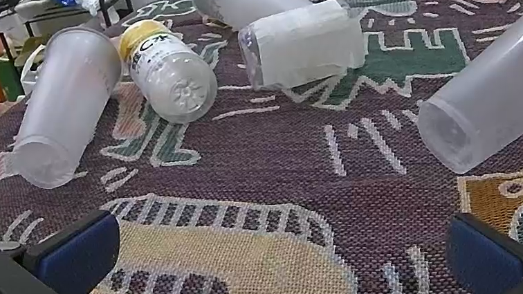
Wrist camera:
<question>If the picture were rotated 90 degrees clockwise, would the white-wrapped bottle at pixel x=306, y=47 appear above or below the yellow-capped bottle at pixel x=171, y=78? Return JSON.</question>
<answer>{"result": "below"}</answer>
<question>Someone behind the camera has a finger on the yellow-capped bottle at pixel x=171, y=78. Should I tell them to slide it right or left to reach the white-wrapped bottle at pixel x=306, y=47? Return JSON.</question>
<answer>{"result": "right"}</answer>
